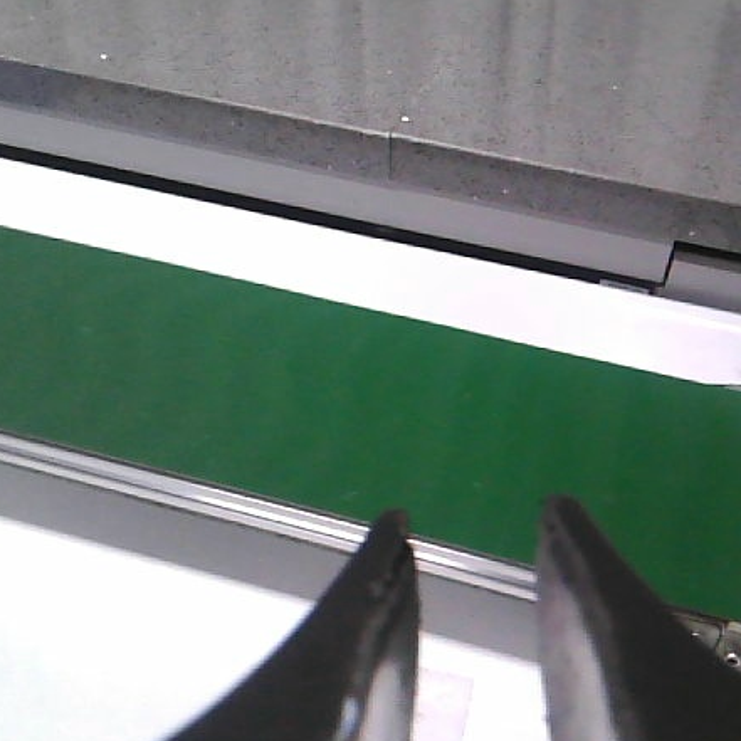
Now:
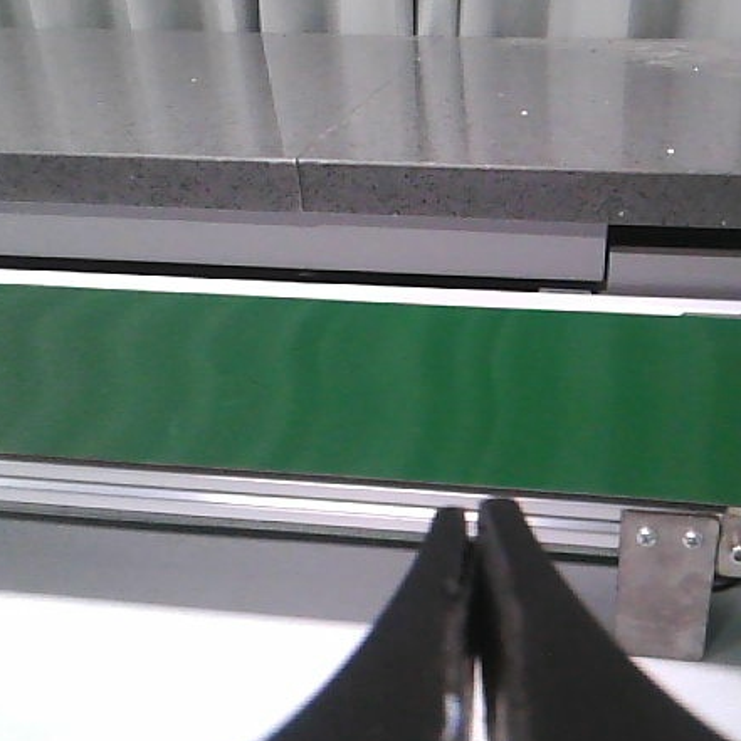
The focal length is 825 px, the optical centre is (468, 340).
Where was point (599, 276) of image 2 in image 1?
[659, 278]
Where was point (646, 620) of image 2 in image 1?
hidden
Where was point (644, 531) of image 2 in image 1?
hidden
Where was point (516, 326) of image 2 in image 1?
[576, 378]
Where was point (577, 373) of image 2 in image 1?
[623, 445]
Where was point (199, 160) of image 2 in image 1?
[296, 119]
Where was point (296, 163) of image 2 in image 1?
[389, 138]
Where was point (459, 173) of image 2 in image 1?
[542, 172]
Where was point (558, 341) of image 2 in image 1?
[611, 403]
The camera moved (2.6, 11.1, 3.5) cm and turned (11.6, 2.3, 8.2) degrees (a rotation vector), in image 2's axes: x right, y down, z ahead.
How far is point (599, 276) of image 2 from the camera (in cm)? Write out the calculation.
Same point in image 1: (659, 278)
Lens distortion: small
Without the rotation = (659, 278) rotated by (-11.6, -2.3, -8.2) degrees = (626, 421)
Shift in y = 421 - 276 = 145 px
Pixels from centre = 421 - 340 = 81 px
Depth = (focal length * move down - pixels from centre * move ahead) / shift = (825 * 11.1 - 81 * 3.5) / 145 = (9157.5 - 283.5) / 145 = 8874 / 145 = 61.2 cm
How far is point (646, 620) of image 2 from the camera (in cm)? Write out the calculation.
Same point in image 1: hidden, so can't triangulate
Depth ≈ 31.2 cm
